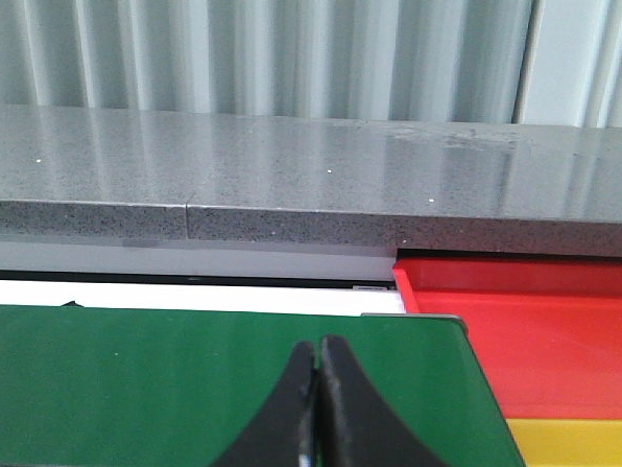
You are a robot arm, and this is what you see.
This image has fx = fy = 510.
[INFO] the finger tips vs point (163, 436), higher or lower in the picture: Higher.
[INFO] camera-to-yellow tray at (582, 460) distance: 34.1 cm.
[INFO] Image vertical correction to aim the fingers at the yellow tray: Down.
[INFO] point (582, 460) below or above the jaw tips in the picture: Below.
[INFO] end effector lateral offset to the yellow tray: Right by 17.1 cm.
